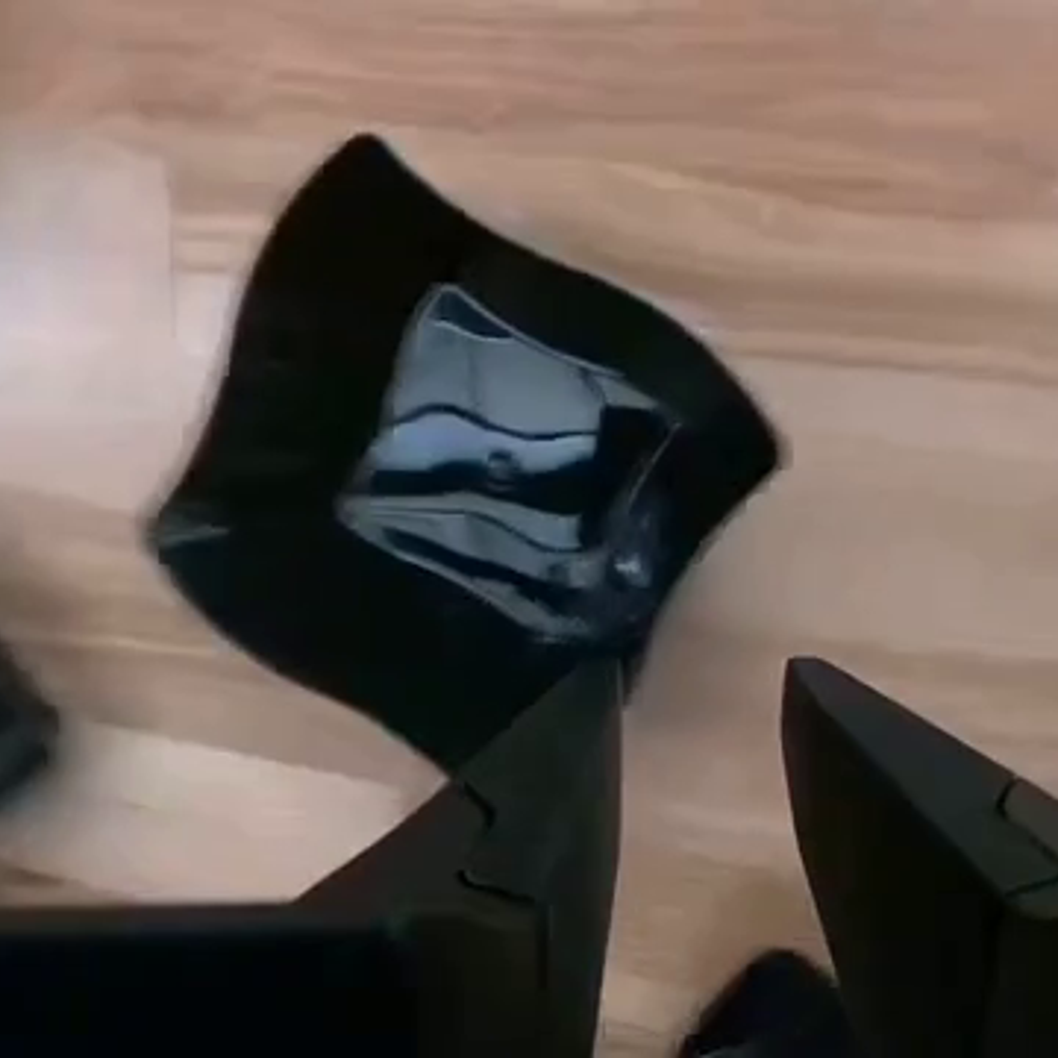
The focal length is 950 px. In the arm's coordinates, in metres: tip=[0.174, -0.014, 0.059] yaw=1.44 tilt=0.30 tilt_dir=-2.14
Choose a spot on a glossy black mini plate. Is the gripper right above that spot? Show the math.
Glossy black mini plate: at (483, 454)
Going straight down, the gripper lands at: (787, 542)
Error right in the picture ≈ -0.059 m
Error up in the picture ≈ 0.014 m
Picture right, in the arm's axes = (cos(yaw), sin(yaw)) = (cos(1.44), sin(1.44)) = (0.130, 0.991)
Picture up, in the arm's axes = (-sin(yaw), cos(yaw)) = (-0.991, 0.130)
Move = error right × picture right + error up × picture up = -0.059 × (0.130, 0.991) + 0.014 × (-0.991, 0.130) = (-0.022, -0.057) m
Target = tip + move = (0.174, -0.014) + (-0.022, -0.057) = (0.152, -0.071) m
Length of the move = √((-0.022)² + (-0.057)²) = 0.061 m
Lined up (within 0.02 m)? 0.061 ≥ 0.02, so no
